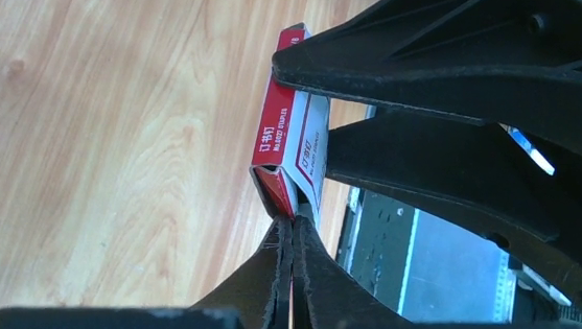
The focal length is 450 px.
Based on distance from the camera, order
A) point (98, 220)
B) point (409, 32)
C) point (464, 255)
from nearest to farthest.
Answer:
point (409, 32), point (98, 220), point (464, 255)

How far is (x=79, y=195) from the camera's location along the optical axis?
0.679 feet

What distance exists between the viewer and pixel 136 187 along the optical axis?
0.752ft

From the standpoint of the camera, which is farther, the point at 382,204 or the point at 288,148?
the point at 382,204

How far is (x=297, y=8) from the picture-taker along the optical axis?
1.070ft

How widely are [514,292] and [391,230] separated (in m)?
0.424

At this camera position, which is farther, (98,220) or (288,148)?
(98,220)

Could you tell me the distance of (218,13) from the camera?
0.882ft

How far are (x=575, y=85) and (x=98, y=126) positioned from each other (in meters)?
0.191

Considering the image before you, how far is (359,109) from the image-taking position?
0.381m

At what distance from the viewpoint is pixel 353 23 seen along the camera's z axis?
0.497 ft

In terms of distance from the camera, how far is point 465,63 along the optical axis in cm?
12.8

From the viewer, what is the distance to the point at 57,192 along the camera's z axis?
199 mm

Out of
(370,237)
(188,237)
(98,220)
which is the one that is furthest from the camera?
(370,237)

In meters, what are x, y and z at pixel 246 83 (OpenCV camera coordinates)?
(-0.028, -0.051, 0.287)

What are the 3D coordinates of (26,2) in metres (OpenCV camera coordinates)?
(-0.110, -0.067, 0.189)

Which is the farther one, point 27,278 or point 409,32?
point 27,278

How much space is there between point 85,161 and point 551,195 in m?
0.191

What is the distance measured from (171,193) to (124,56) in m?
0.074

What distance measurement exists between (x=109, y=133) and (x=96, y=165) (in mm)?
17

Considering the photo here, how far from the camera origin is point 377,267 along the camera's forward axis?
41.1cm

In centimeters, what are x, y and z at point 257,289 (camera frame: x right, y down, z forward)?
(-0.6, 2.4, 8.4)

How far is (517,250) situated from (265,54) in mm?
204
